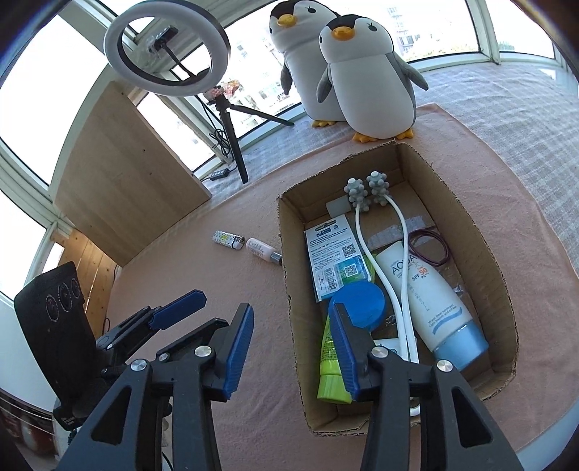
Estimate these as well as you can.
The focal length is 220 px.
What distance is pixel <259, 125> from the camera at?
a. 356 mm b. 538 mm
b
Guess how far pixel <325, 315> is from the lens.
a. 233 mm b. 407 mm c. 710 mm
a
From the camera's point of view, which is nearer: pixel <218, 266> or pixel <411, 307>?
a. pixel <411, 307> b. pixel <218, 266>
a
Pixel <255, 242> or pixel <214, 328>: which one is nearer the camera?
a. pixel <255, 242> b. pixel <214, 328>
b
